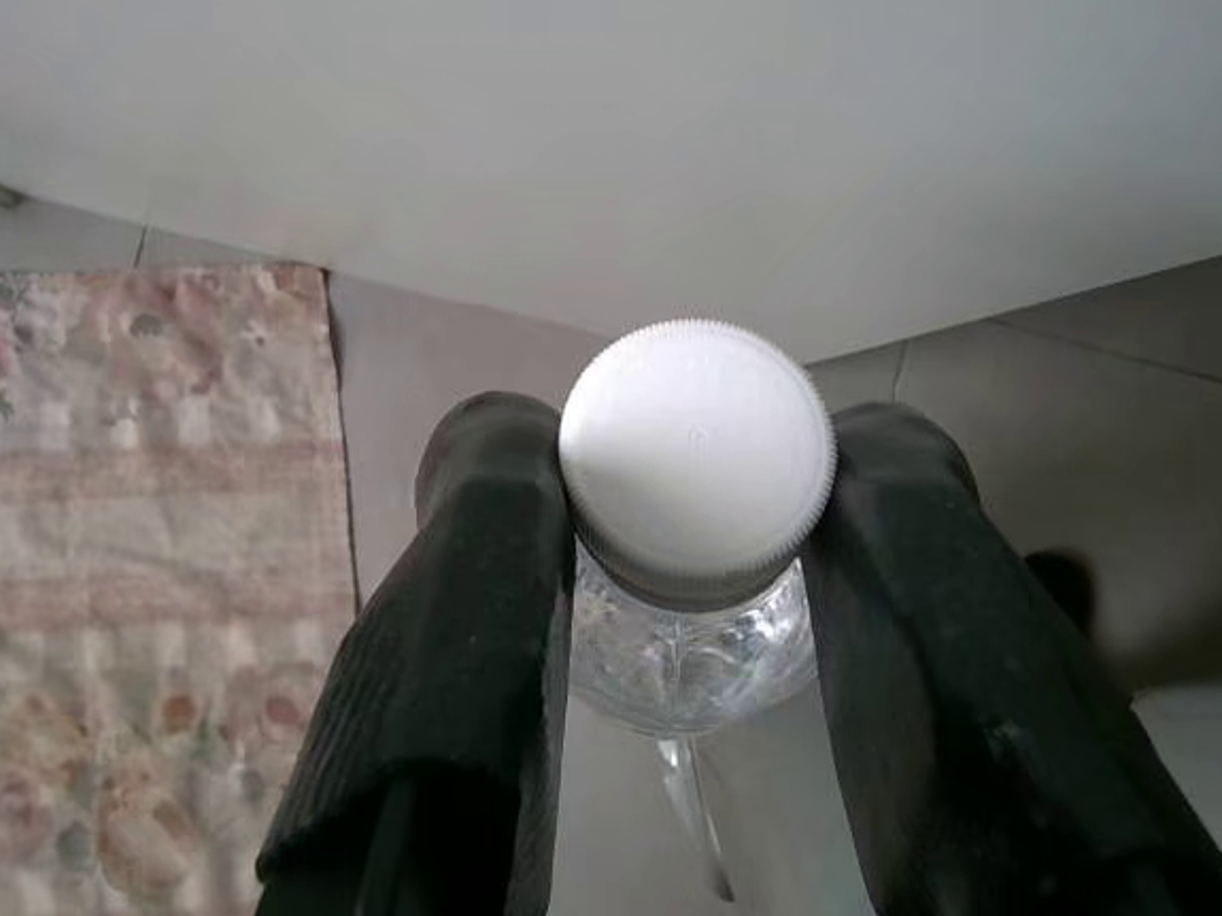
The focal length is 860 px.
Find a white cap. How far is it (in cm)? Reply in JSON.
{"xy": [698, 453], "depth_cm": 8.1}
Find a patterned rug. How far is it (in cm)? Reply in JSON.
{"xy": [145, 553], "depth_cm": 63.6}
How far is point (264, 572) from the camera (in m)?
0.639
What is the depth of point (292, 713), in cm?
63.5
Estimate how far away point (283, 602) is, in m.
0.638
